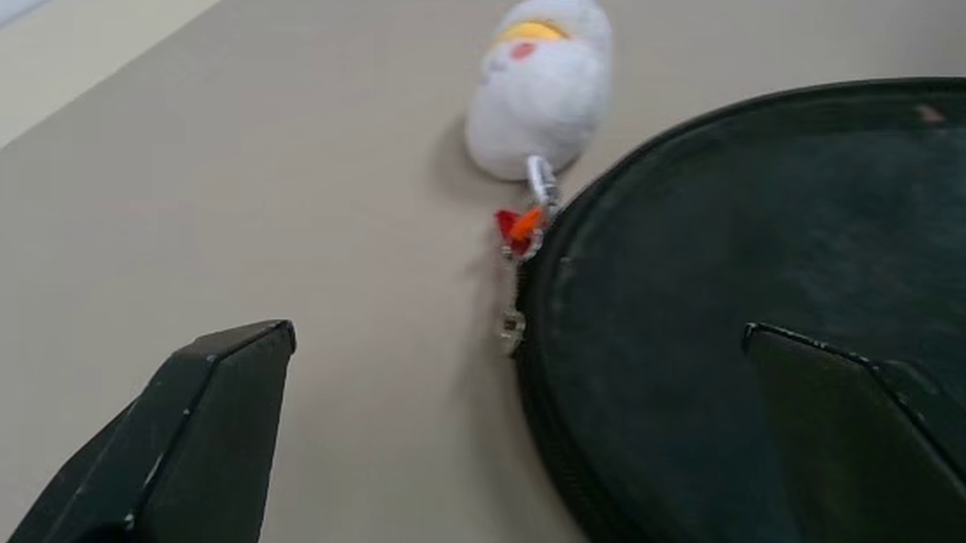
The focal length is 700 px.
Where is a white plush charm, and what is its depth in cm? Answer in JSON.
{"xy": [540, 103], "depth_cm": 22.2}
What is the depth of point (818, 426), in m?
0.085
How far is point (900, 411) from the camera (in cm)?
7.0
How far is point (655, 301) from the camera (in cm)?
17.3
